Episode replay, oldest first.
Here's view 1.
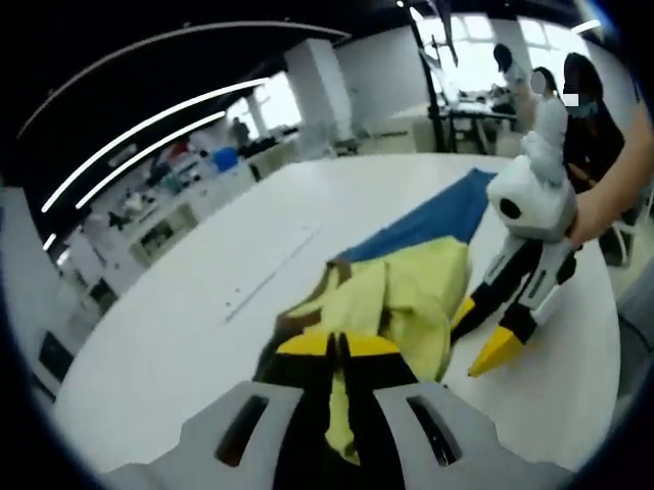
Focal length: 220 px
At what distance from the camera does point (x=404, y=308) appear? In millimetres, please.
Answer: About 202 mm from the camera.
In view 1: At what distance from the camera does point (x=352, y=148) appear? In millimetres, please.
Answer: Estimated at 3224 mm.
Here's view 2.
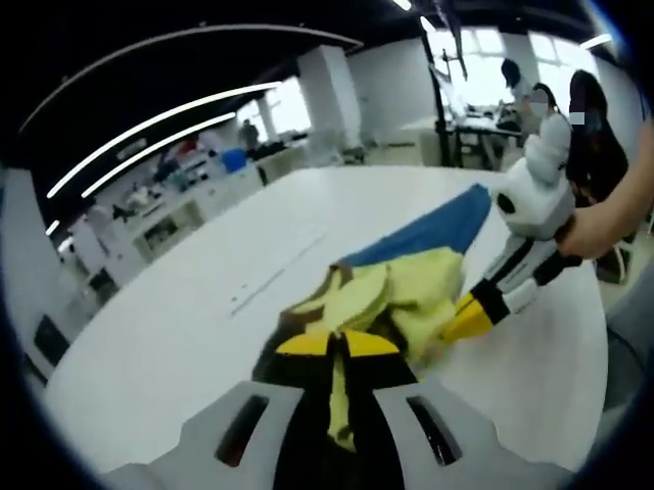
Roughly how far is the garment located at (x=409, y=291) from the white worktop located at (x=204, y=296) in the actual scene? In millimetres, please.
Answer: That's roughly 397 mm.
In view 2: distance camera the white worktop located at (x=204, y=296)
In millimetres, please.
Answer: Roughly 389 mm.
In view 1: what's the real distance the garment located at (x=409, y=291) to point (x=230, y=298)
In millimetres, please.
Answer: 301 mm or so.
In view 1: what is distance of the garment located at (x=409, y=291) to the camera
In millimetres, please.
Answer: Approximately 218 mm.
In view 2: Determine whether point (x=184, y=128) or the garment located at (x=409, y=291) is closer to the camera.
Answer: The garment located at (x=409, y=291) is closer.
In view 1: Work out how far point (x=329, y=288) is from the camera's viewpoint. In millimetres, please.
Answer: It's roughly 300 mm from the lens.
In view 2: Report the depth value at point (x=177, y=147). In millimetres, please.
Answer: Looks like 4097 mm.
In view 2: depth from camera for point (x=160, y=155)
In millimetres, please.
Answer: The depth is 3860 mm.
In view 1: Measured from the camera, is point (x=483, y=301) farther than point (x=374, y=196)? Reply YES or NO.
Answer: NO
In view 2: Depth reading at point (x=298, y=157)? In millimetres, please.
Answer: It's about 2568 mm away.
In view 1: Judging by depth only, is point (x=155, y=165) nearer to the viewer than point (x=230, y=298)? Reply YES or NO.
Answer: NO
